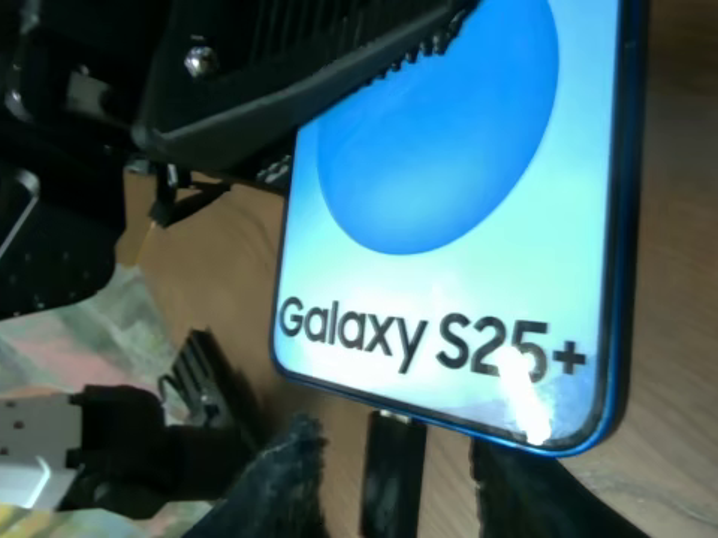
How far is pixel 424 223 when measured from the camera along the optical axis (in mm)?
85

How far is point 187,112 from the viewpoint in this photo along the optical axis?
0.362 ft

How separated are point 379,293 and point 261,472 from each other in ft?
0.120

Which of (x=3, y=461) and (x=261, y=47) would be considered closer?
(x=261, y=47)

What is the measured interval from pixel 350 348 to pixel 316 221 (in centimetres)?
2.9

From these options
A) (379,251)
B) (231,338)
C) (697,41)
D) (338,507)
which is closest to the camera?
(379,251)

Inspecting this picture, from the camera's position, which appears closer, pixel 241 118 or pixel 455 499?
pixel 241 118

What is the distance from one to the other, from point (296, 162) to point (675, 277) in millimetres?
237

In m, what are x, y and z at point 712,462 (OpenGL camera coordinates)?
(0.168, -0.092, -0.222)

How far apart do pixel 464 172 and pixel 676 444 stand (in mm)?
233

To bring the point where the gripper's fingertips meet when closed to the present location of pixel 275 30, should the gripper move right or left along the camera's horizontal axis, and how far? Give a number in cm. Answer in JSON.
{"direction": "left", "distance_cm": 2.2}

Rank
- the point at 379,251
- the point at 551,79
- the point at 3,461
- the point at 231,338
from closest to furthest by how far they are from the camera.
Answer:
the point at 551,79
the point at 379,251
the point at 3,461
the point at 231,338

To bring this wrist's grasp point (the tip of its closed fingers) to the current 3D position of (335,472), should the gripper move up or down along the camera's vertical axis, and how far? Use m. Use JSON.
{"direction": "down", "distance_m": 0.130}

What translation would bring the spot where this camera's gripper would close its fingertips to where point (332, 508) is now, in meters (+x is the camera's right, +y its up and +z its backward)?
(-0.024, -0.155, -0.289)

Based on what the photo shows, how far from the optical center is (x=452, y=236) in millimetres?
81

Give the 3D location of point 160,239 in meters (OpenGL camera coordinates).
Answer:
(-0.330, 0.049, -0.824)

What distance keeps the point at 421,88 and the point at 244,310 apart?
502 millimetres

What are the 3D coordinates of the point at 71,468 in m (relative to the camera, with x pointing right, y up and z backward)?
(-0.191, -0.133, -0.328)

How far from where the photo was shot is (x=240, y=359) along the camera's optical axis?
0.540m

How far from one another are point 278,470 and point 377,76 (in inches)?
2.94

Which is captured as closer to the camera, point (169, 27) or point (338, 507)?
point (169, 27)

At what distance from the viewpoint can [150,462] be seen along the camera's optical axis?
0.370 meters

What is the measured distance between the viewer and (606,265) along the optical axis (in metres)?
0.064

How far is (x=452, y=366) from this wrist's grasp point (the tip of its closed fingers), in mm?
28

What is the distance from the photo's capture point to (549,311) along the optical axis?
0.223 ft

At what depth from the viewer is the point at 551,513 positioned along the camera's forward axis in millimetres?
58

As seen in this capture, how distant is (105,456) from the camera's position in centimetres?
34.5
